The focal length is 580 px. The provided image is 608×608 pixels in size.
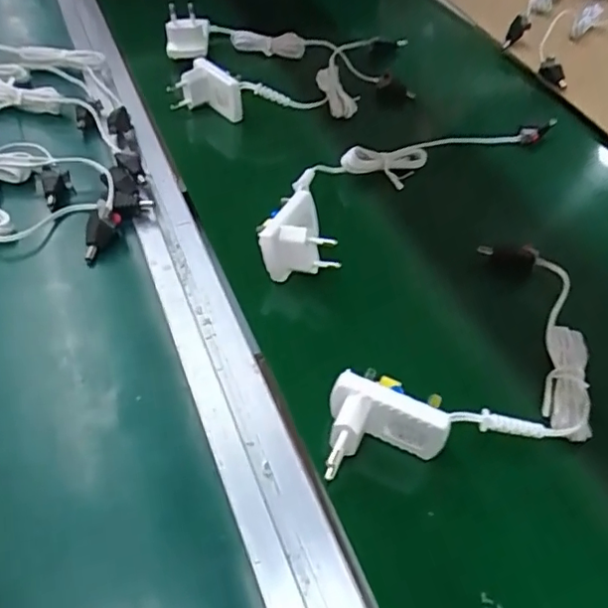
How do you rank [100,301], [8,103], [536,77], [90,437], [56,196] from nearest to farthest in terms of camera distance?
[90,437] < [100,301] < [56,196] < [8,103] < [536,77]

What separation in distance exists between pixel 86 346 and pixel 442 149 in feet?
1.08

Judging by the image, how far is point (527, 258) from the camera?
0.41 metres

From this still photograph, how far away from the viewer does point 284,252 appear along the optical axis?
14.69 inches

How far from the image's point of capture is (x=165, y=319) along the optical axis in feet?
1.17

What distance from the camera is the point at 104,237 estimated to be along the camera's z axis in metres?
0.39

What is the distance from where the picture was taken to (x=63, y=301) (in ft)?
1.20

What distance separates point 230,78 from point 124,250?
0.648ft

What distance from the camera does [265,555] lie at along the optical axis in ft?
0.88

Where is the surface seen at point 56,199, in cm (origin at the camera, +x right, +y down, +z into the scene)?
(-18.1, -7.6, 42.5)

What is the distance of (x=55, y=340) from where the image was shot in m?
0.34

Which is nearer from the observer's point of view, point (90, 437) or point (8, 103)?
point (90, 437)

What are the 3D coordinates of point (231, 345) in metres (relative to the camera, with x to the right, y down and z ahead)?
(-0.043, 0.025, 0.352)

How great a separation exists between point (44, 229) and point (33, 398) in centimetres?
14.5

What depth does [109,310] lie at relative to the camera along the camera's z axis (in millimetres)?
363

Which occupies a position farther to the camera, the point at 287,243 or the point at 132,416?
the point at 287,243

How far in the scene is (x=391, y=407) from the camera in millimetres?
284

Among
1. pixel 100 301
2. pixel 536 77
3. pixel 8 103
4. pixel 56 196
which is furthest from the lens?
pixel 536 77

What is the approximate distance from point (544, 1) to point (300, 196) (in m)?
0.56

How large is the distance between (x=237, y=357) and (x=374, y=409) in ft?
0.31

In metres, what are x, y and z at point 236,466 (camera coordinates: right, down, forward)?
(-0.034, 0.083, 0.297)

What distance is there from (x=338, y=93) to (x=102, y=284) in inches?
11.63
